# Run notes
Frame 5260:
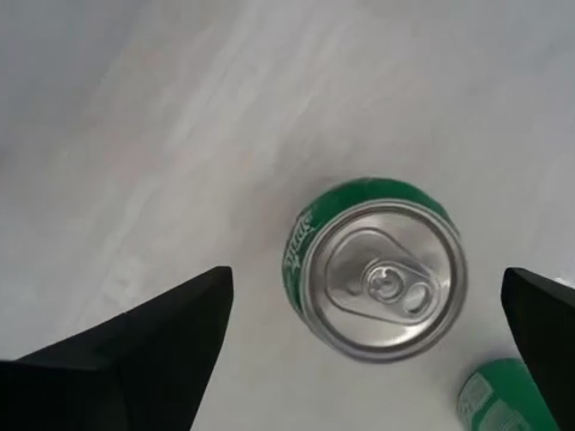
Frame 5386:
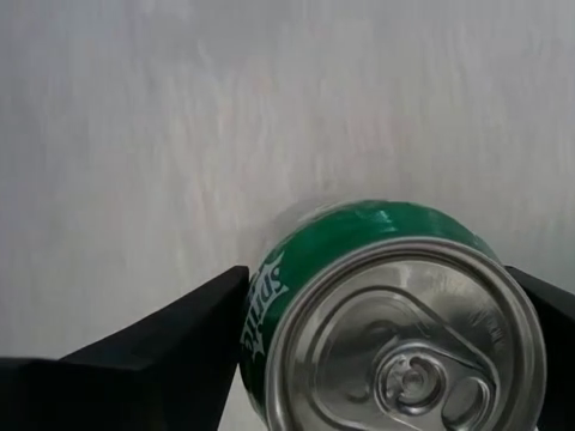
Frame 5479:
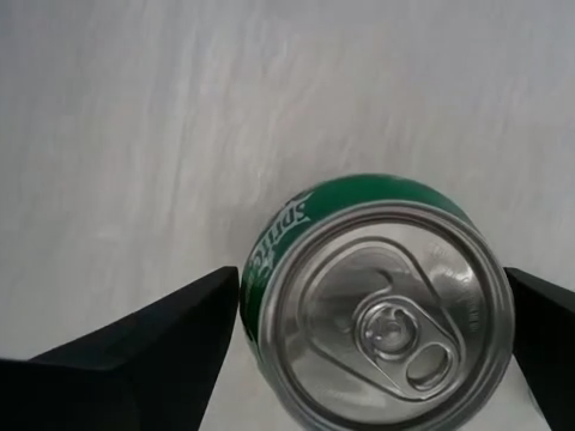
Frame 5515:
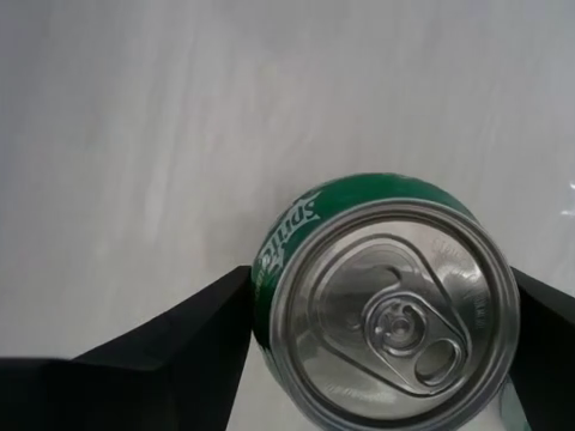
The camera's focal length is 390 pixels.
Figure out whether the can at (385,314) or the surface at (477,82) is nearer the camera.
The can at (385,314), I think.
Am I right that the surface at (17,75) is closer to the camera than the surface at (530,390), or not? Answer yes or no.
no
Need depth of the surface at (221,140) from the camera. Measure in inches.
The depth is 8.6 inches.
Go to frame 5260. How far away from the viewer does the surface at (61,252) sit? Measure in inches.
9.8 inches or so.
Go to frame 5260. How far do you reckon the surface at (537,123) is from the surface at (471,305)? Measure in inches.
Roughly 4.9 inches in a straight line.
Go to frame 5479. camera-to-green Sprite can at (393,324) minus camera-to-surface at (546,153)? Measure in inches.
-4.6 inches.
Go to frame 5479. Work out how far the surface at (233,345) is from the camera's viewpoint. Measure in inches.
It's about 8.2 inches away.
